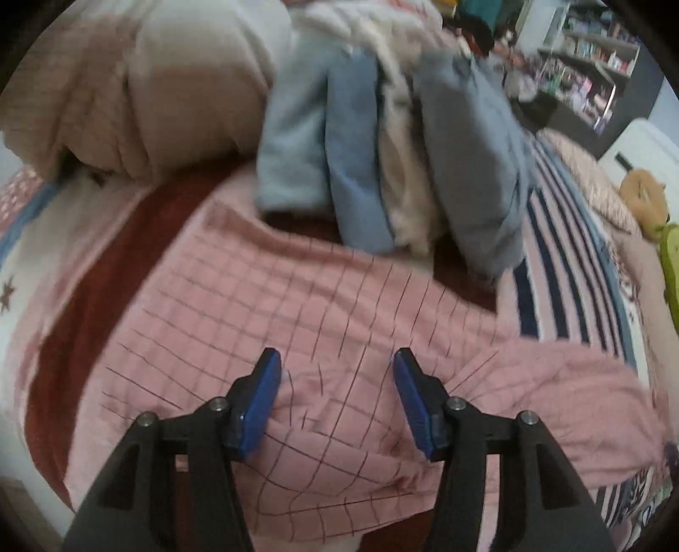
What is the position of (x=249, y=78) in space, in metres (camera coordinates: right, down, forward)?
(-0.070, -0.163, 0.147)

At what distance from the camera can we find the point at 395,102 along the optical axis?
15.5 centimetres

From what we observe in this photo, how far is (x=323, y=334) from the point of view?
16.4 centimetres

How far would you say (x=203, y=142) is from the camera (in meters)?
0.193

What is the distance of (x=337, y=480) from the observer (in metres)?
0.098

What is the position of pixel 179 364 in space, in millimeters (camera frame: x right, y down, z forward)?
(-95, 47, 130)

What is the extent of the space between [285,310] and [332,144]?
12.5cm

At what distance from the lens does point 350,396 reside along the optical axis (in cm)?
13.8

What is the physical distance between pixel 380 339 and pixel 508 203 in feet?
0.448

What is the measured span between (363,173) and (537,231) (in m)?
0.335

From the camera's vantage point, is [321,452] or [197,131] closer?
[321,452]

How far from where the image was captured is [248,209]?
204mm

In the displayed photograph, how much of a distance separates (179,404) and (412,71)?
269mm

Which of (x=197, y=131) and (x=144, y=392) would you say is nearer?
(x=144, y=392)

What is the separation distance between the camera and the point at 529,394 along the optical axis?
0.484ft

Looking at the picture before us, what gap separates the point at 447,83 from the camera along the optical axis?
103mm

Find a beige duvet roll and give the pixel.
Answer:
(127,93)
